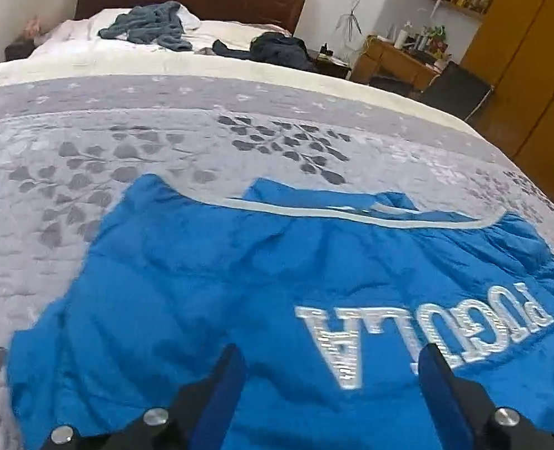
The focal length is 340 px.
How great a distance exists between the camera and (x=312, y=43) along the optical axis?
266.7 centimetres

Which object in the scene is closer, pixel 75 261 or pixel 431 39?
pixel 75 261

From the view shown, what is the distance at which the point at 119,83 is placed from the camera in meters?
0.44

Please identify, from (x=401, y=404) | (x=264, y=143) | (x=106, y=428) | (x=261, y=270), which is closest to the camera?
(x=106, y=428)

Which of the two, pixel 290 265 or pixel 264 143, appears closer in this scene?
pixel 290 265

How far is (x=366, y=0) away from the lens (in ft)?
8.21

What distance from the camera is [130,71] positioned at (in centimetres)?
49.2

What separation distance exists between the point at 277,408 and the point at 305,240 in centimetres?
10.8

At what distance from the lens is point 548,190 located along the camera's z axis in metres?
1.26

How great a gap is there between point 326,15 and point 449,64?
1.31 m

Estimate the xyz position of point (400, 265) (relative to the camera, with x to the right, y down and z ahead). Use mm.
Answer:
(83, 27, 219)

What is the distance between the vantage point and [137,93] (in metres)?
0.42

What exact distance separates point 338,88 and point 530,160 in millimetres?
1320

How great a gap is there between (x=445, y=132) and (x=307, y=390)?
2.340ft

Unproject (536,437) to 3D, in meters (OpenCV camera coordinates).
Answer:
(0.057, 0.047, 0.048)

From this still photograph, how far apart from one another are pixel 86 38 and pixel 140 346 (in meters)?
2.28

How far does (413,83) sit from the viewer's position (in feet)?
6.98

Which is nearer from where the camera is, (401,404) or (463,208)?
(401,404)

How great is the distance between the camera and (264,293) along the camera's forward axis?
0.17 metres

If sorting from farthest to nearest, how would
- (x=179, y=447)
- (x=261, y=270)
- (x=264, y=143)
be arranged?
(x=264, y=143) > (x=261, y=270) > (x=179, y=447)

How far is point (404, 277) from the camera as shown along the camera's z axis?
8.28 inches

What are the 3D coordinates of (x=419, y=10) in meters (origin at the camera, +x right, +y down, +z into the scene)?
(1.233, -2.120, 2.594)
